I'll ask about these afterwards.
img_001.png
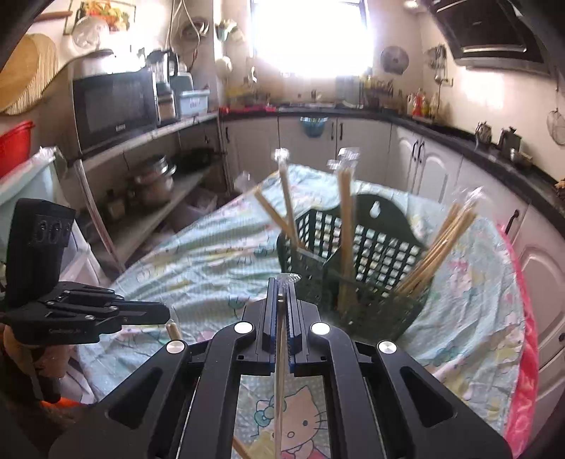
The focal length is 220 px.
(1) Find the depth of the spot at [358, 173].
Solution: About 1.5 m.
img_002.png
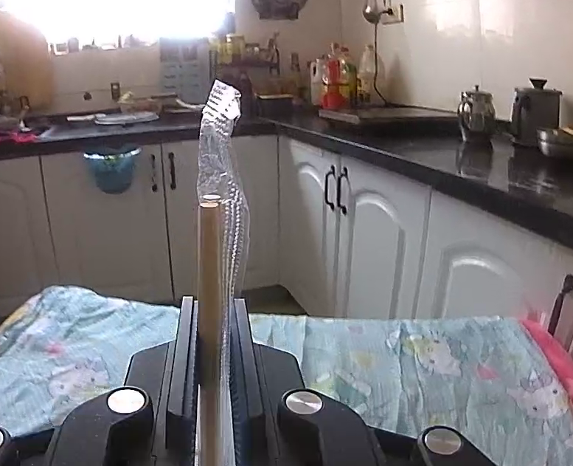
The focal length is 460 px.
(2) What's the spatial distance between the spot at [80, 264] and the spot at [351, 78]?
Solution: About 1.3 m.
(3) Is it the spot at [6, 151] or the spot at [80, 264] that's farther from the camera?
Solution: The spot at [80, 264].
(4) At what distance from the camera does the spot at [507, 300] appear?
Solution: About 0.7 m.
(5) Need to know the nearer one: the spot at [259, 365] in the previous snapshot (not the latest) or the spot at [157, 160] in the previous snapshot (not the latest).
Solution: The spot at [259, 365] in the previous snapshot (not the latest).
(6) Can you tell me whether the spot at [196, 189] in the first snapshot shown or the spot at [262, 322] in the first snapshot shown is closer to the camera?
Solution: The spot at [262, 322] in the first snapshot shown.
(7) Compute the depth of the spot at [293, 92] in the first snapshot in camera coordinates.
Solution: About 1.7 m.
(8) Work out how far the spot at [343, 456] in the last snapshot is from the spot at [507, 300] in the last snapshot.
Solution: About 0.7 m.
